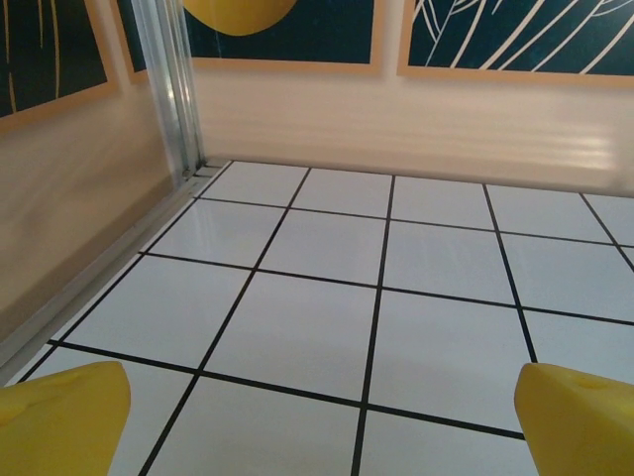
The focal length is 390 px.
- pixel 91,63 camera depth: 37 centimetres
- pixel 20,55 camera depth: 30 centimetres
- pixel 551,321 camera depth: 27 centimetres
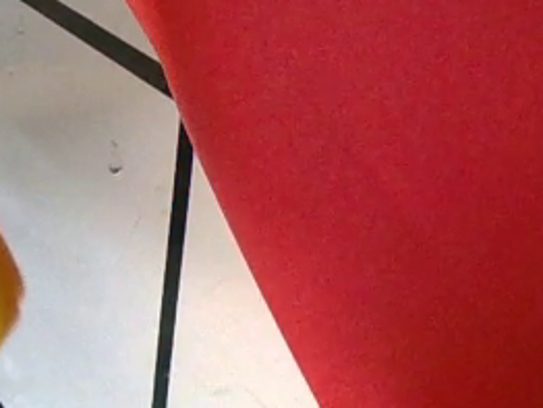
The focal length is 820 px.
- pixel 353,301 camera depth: 9 centimetres
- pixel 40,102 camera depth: 15 centimetres
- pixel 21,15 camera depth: 15 centimetres
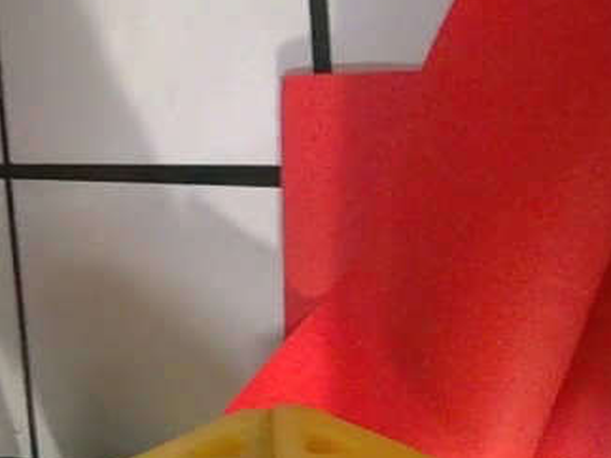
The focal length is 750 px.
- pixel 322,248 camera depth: 13 centimetres
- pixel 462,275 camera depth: 11 centimetres
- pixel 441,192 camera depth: 11 centimetres
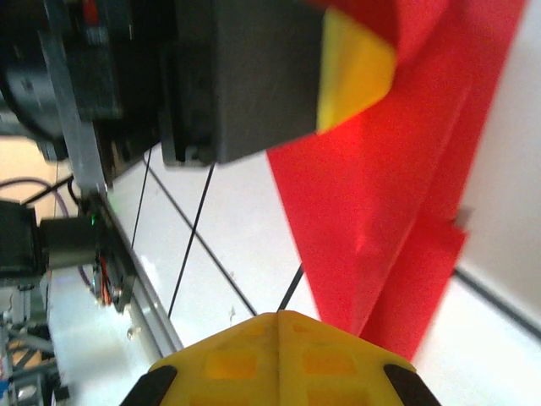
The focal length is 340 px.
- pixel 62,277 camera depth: 67 centimetres
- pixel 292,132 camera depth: 11 centimetres
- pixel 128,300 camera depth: 37 centimetres
